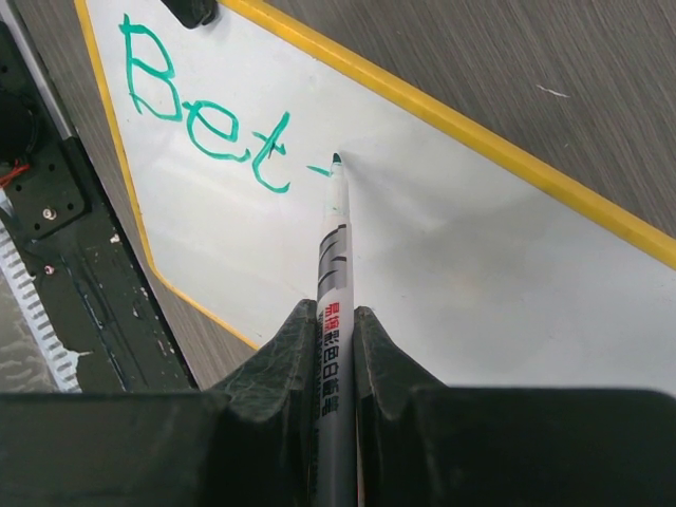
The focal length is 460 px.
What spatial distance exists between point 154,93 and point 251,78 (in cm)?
6.5

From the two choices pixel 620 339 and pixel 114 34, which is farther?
pixel 114 34

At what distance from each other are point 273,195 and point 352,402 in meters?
0.13

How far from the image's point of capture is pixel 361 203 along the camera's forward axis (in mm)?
183

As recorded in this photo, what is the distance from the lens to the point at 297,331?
0.383 ft

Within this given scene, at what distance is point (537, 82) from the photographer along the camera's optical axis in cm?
34.5

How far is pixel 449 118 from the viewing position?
0.14 metres

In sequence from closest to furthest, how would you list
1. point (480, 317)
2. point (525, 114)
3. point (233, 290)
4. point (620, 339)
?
point (620, 339) → point (480, 317) → point (233, 290) → point (525, 114)

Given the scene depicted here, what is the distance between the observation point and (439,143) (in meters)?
0.14

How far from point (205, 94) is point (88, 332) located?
328 mm

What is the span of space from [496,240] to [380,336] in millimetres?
70

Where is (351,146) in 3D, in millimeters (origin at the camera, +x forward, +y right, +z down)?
(166, 5, -39)

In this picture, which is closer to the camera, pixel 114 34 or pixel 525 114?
pixel 114 34

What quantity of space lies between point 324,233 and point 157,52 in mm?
114

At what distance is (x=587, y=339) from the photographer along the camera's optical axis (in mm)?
166

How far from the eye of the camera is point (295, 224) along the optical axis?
0.22m

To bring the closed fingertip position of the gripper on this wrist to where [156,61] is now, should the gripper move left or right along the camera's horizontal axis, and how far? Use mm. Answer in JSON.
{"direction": "left", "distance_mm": 76}

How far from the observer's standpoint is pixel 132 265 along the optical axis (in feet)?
1.37

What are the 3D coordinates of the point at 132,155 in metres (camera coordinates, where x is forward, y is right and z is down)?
(0.261, -0.117, -0.055)

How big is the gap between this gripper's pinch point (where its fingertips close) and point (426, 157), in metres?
0.06

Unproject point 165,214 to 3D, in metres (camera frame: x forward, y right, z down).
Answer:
(0.290, -0.109, -0.024)

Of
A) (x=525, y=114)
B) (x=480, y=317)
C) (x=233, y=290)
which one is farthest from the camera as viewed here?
(x=525, y=114)

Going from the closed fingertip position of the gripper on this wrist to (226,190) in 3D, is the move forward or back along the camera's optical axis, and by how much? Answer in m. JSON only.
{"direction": "forward", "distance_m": 0.083}

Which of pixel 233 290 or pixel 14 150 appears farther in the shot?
pixel 14 150

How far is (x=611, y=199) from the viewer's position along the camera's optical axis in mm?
340

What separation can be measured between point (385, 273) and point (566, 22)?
0.27 metres

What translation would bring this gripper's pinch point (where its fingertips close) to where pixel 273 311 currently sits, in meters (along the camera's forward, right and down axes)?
(0.157, -0.043, 0.019)
